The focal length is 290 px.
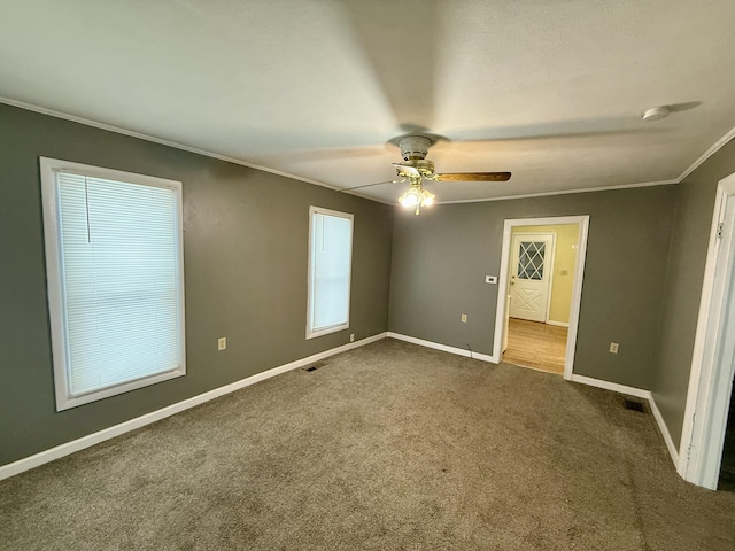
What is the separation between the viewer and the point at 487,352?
421 cm

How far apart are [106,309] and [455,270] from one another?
4.02 m

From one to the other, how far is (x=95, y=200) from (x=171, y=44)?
1496mm

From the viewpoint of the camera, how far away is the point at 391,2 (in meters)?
0.97

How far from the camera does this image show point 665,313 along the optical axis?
117 inches

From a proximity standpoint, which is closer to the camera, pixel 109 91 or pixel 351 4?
pixel 351 4

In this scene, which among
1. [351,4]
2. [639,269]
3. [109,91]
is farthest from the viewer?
[639,269]

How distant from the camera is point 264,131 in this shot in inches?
82.5

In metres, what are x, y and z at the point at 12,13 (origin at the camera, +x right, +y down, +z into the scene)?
(-1.28, -0.94, 1.05)

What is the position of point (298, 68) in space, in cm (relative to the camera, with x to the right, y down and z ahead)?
(-32, -94, 133)

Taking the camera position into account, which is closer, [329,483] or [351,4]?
[351,4]

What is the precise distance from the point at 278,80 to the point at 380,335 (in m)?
4.19

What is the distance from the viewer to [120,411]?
231 centimetres

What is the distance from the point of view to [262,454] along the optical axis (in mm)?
2145

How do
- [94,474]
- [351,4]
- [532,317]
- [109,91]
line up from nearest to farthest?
[351,4], [109,91], [94,474], [532,317]

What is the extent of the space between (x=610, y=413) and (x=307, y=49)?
385cm

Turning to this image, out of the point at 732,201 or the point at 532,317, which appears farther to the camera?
the point at 532,317

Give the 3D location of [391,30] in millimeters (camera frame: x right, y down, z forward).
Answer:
(87, -905, 1083)

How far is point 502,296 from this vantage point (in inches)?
161

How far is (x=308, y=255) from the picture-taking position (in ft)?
12.1

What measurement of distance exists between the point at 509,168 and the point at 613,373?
2.71m

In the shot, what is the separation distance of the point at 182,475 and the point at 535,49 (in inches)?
117

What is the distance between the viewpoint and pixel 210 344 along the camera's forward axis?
285 centimetres
